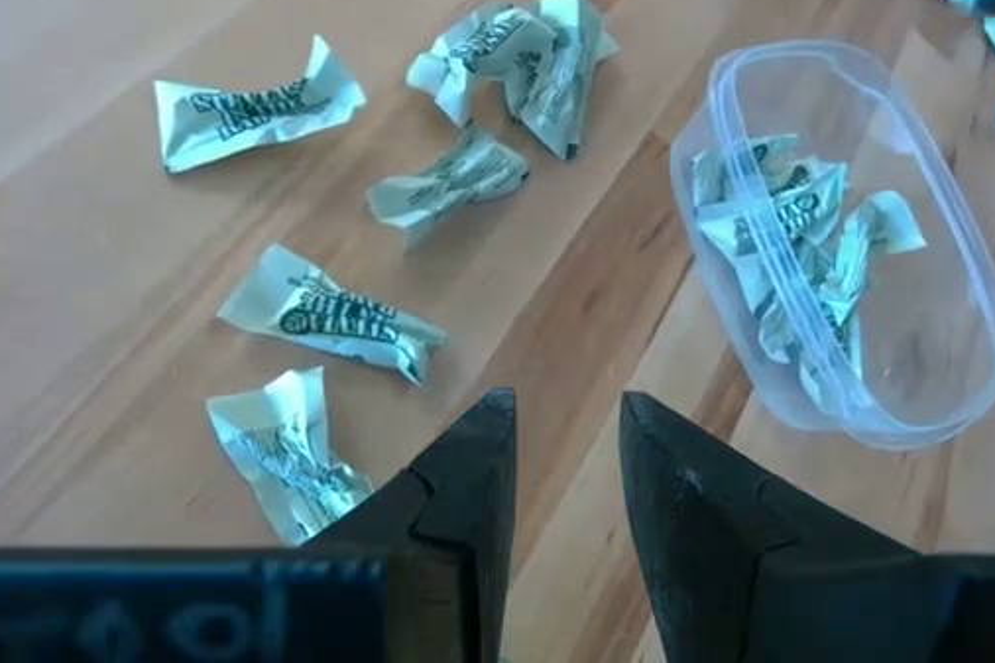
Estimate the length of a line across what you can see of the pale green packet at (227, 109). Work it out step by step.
Actual size ≈ 5.7 cm
Edge pixels: (160, 129), (351, 75)
Size in the image = √((351 - 160)² + (129 - 75)²) = 198 px
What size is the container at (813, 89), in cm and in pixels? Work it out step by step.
Actual size ≈ 14.6 cm
Edge pixels: (739, 49), (931, 443)
Size in the image = √((931 - 739)² + (443 - 49)²) = 438 px
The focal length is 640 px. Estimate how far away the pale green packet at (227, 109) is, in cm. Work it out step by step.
Depth = focal length × actual size / size in the image = 640 × 5.7 / 198 = 18.4 cm
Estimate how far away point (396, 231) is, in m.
0.204
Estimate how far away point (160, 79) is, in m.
0.190
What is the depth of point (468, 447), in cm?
8.3
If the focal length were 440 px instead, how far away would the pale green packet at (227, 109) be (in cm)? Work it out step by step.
Depth = focal length × actual size / size in the image = 440 × 5.7 / 198 = 12.7 cm
